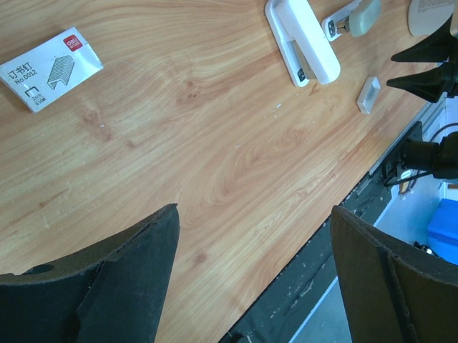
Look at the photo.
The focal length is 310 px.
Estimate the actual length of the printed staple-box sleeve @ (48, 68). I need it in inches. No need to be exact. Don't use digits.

Two inches

